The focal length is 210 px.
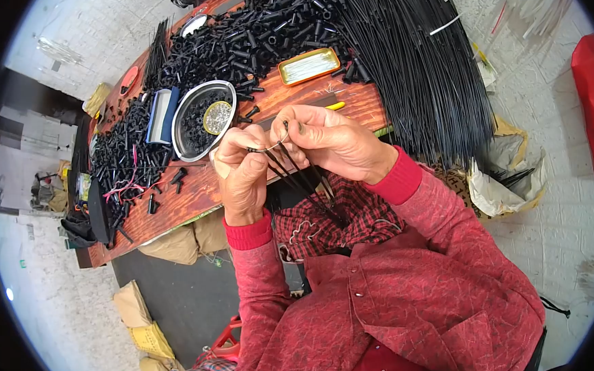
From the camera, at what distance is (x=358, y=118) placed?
431mm

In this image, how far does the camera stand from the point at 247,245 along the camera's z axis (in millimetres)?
295

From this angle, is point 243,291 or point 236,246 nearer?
point 236,246

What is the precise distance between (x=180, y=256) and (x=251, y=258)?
95.0cm

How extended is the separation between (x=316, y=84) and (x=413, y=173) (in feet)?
1.077

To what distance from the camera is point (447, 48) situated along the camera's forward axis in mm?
325

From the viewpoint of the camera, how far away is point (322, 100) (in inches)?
17.54

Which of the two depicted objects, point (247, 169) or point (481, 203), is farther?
point (481, 203)

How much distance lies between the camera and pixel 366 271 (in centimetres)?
29.7

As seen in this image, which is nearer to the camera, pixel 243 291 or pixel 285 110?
pixel 285 110

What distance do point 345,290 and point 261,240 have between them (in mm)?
145

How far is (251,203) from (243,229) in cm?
5.4

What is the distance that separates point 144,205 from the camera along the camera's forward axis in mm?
588

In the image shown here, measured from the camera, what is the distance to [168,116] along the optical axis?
48.4 cm

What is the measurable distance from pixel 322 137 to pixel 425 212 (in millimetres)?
201

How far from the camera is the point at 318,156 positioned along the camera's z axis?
0.831 ft

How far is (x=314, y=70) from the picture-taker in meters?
0.456

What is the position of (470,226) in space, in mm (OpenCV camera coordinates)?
(253, 65, 225)

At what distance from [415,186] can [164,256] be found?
121.0 centimetres

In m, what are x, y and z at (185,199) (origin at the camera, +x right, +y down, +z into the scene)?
(-0.316, 0.042, 0.531)

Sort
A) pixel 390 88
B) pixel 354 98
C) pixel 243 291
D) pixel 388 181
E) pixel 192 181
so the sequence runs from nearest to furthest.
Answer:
pixel 388 181 < pixel 243 291 < pixel 390 88 < pixel 354 98 < pixel 192 181

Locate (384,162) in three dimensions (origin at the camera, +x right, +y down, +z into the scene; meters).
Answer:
(0.101, -0.026, 0.227)

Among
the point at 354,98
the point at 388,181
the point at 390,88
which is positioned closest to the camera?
the point at 388,181
